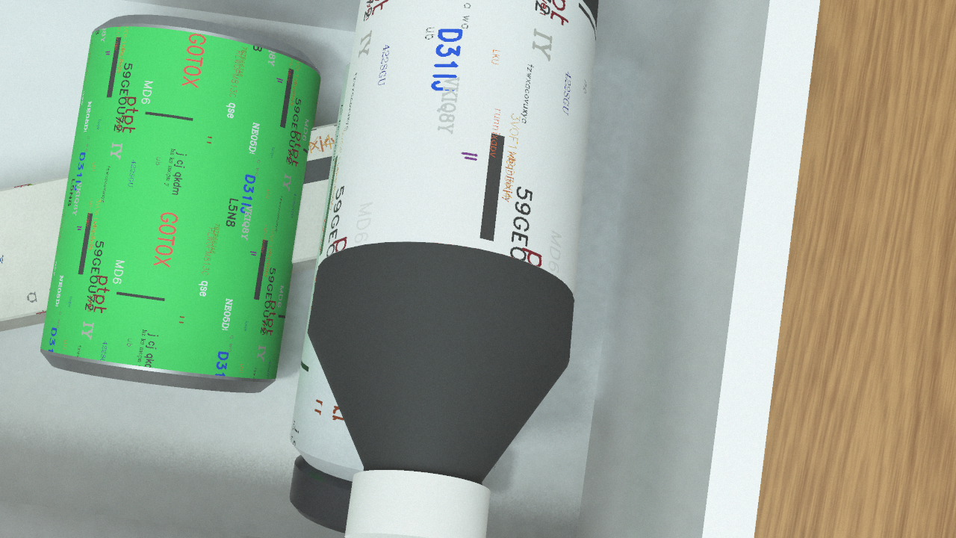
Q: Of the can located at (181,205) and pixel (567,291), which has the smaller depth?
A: Pixel (567,291).
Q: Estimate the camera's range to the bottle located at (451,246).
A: 9.8 inches.
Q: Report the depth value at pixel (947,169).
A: 17.0 inches.
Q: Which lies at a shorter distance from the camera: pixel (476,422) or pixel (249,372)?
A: Pixel (476,422).
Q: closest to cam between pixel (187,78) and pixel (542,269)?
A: Pixel (542,269).
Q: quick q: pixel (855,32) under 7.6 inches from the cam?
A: No.
